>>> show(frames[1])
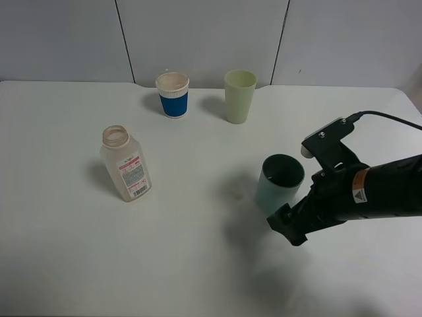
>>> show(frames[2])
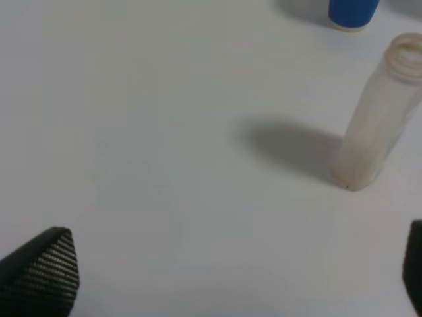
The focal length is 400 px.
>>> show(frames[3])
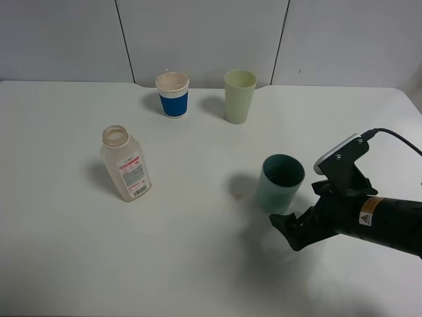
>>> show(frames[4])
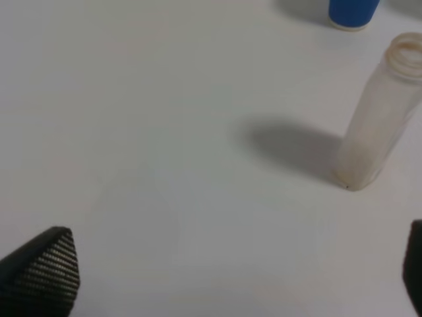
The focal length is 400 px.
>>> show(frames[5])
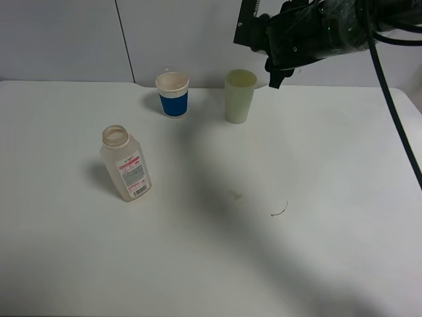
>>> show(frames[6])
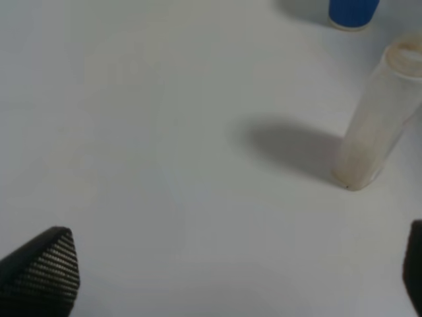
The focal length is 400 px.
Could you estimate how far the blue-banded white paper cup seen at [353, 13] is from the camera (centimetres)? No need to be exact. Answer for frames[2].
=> 50 centimeters
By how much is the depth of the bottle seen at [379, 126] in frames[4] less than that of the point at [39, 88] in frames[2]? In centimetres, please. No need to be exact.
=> 17 centimeters
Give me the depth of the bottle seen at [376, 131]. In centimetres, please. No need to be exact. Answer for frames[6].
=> 32 centimeters
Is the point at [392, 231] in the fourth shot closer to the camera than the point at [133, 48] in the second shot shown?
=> Yes
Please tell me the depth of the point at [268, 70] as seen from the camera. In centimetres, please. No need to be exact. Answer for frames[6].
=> 49 centimeters
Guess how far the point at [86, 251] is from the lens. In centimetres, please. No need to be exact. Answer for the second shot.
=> 35 centimeters
